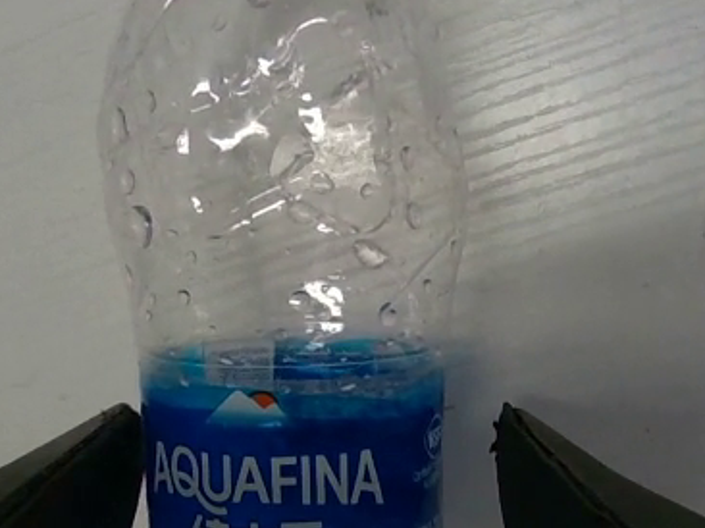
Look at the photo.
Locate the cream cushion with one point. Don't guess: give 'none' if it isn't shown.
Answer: none
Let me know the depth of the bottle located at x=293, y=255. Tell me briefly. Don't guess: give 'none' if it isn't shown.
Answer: Maybe 124 mm.
